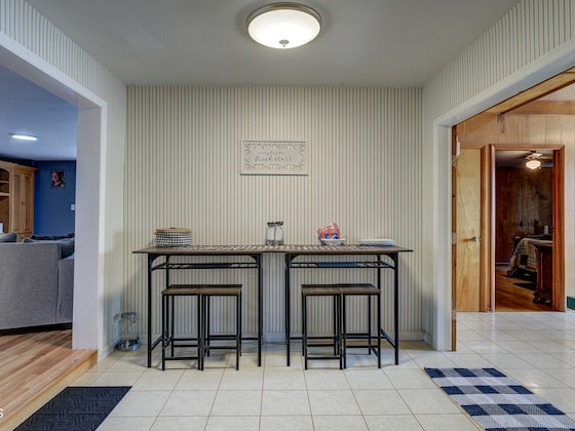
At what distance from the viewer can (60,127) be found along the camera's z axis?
16.0 ft

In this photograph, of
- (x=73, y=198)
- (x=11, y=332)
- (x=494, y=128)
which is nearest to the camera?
(x=11, y=332)

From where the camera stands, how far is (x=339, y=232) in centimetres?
333

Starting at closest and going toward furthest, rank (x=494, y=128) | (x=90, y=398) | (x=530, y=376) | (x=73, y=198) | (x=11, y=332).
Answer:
(x=90, y=398)
(x=530, y=376)
(x=11, y=332)
(x=494, y=128)
(x=73, y=198)

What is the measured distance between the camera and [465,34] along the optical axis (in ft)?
8.17

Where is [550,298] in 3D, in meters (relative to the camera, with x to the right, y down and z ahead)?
(3.52, 1.11, 4.81)

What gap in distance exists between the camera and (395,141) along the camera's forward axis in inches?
136

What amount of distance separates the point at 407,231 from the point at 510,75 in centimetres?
161

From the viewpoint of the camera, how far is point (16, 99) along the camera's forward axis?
3695 mm

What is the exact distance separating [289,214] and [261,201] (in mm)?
295

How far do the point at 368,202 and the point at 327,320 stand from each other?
1.21 metres

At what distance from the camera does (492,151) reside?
14.8 feet

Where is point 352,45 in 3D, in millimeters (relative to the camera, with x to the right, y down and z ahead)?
(479, -1254, 2610)

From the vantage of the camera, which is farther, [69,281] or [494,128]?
[494,128]

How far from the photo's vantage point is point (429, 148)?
331cm

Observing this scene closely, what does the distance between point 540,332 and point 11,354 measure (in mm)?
4904

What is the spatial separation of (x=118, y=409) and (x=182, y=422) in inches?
17.7

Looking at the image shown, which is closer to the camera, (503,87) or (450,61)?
(503,87)

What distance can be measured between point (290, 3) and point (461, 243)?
360cm

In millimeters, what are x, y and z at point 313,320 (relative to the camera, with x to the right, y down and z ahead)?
(249, 1013, 3398)

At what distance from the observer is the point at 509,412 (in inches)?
85.4

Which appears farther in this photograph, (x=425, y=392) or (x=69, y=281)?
(x=69, y=281)

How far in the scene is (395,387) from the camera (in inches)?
97.9
